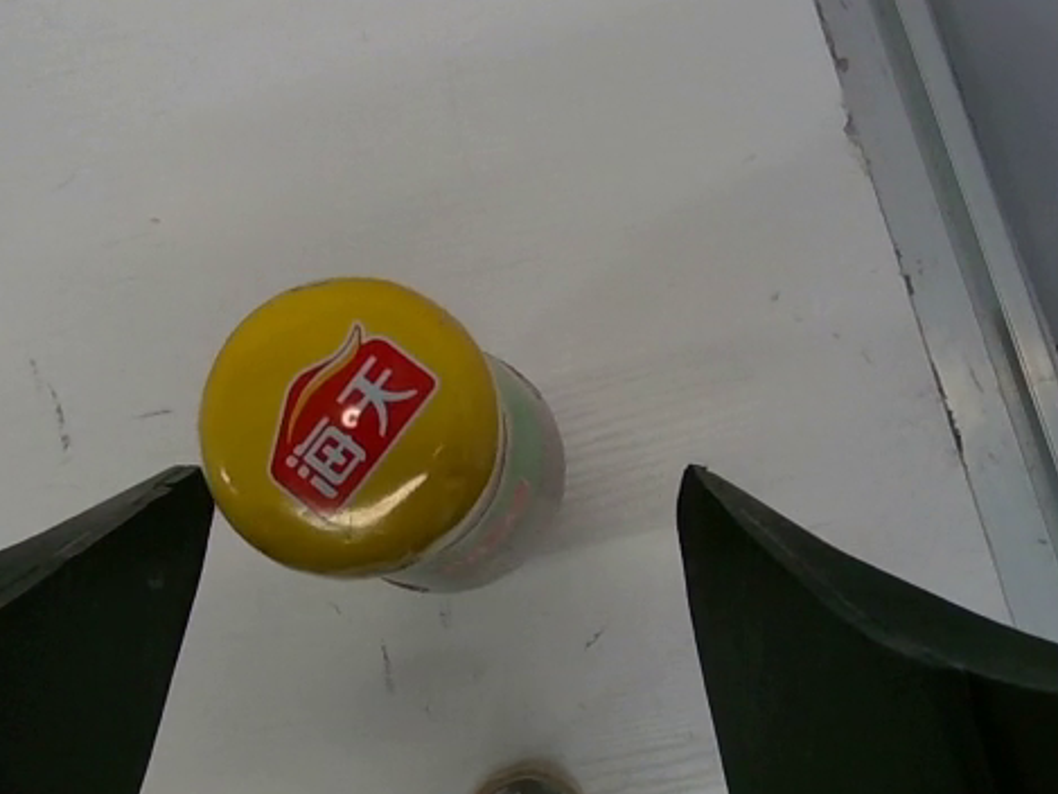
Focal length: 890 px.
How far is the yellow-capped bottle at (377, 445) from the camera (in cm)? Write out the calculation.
Actual span ≈ 3.1 cm
Edge pixels: (294, 568), (459, 326)
Apparent span = sqrt((459 - 294)^2 + (568 - 326)^2) = 293 px
Distance = focal length * actual span / apparent span = 890 * 3.1 / 293 = 9.4 cm
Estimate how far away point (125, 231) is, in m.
0.298
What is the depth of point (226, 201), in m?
0.297
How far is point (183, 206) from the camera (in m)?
0.298
